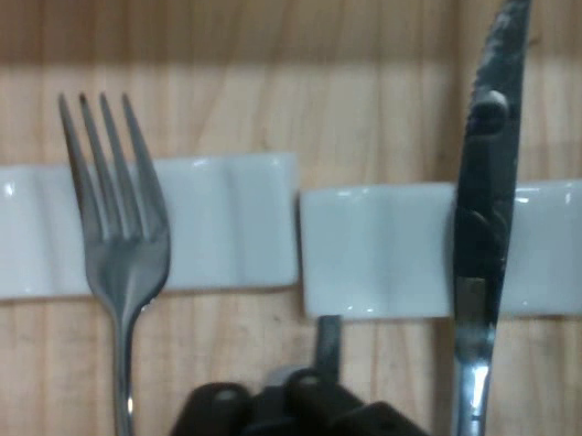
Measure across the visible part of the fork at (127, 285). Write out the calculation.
Actual span ~ 2.4 cm
Opposite edges: (92, 291), (166, 279)
Apparent span = sqrt((166 - 92)**2 + (291 - 279)**2) = 75 px
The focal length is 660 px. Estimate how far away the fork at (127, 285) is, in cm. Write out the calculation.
Depth = focal length * actual span / apparent span = 660 * 2.4 / 75 = 21.1 cm
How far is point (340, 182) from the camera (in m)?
0.232
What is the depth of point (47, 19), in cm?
23.3
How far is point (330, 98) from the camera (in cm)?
23.0
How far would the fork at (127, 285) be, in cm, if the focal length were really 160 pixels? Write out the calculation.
Depth = focal length * actual span / apparent span = 160 * 2.4 / 75 = 5.1 cm
